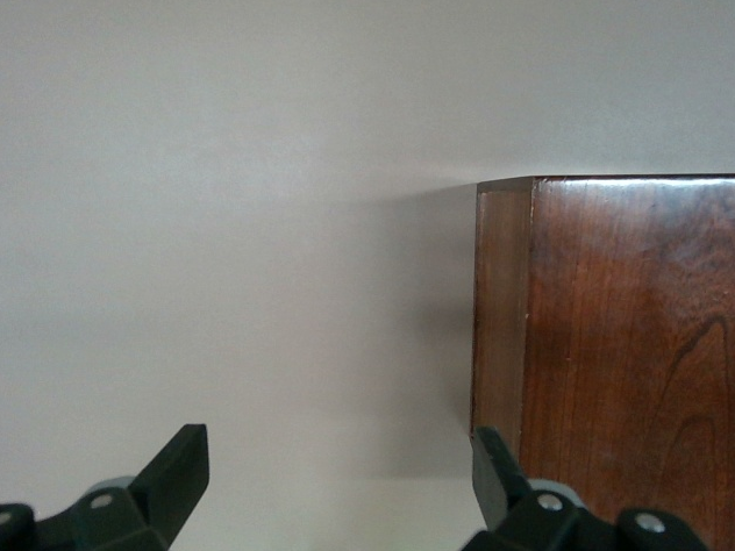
* **depth reading for the spot at (50, 228):** 23.1 in
* **depth at the spot at (156, 226):** 22.9 in
* **viewer distance to the spot at (178, 336):** 23.9 in
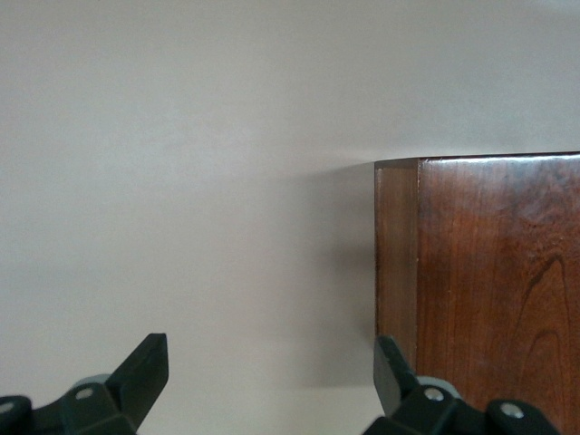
* **depth reading for the spot at (519, 330):** 16.0 in
* **depth at the spot at (192, 43):** 22.1 in
* **viewer distance to the spot at (65, 142):** 23.0 in
